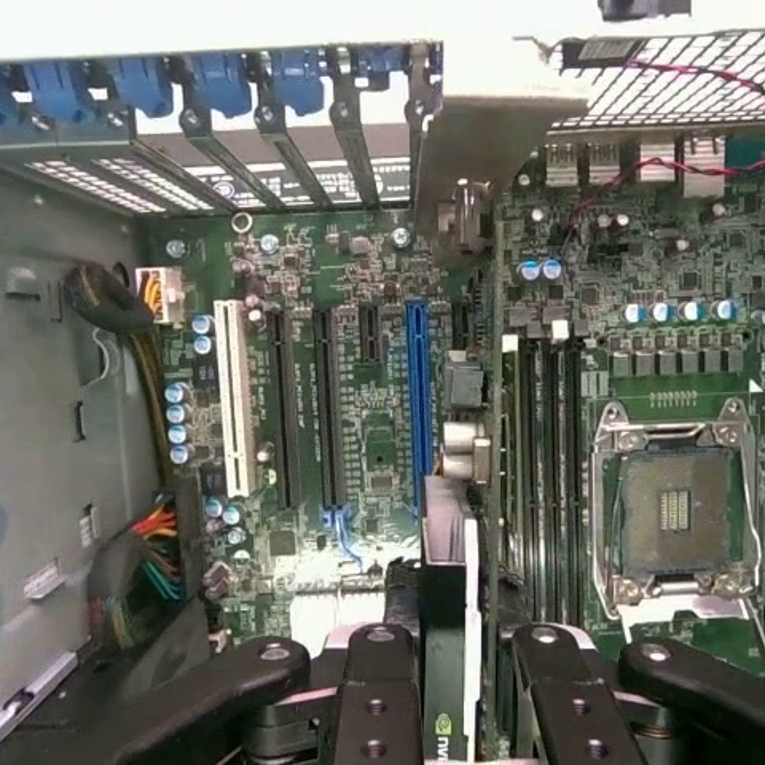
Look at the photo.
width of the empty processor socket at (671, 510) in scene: 2 inches.
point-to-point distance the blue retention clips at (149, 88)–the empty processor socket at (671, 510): 10 inches.
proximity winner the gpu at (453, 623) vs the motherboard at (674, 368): The gpu.
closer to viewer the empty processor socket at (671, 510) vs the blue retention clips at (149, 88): The blue retention clips.
